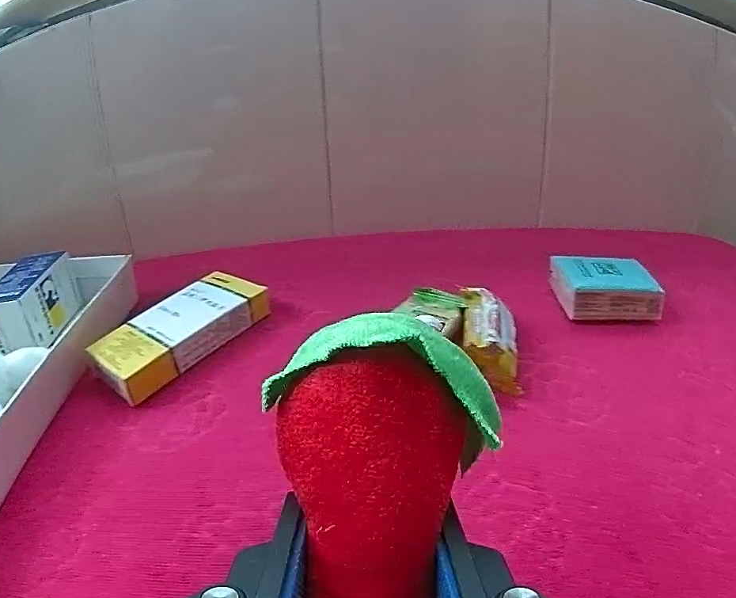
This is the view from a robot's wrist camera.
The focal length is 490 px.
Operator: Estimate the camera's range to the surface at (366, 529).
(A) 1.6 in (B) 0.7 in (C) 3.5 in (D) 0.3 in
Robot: C
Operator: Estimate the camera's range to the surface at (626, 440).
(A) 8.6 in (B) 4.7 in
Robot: A
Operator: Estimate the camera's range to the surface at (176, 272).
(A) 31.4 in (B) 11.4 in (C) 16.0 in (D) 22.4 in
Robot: C
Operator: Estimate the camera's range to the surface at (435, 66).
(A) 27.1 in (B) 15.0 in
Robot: B
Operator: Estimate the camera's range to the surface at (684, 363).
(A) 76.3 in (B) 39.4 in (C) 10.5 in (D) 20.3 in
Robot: C
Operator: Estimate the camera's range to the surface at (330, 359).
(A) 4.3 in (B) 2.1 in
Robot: A
